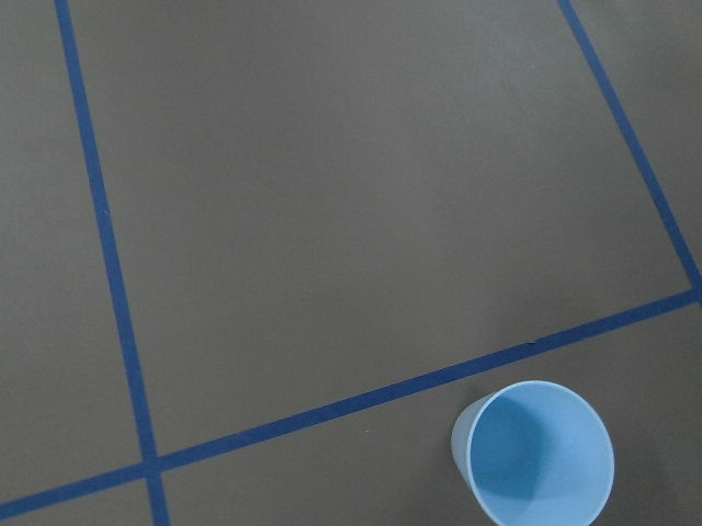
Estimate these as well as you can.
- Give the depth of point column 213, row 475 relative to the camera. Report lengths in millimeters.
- Its depth is about 330 mm.
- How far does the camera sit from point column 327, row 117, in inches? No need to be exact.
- 15 in from the camera.
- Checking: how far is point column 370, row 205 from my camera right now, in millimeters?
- I'd say 374 mm.
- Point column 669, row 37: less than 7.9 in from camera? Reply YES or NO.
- NO.
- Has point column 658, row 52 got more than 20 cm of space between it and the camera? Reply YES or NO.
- YES.
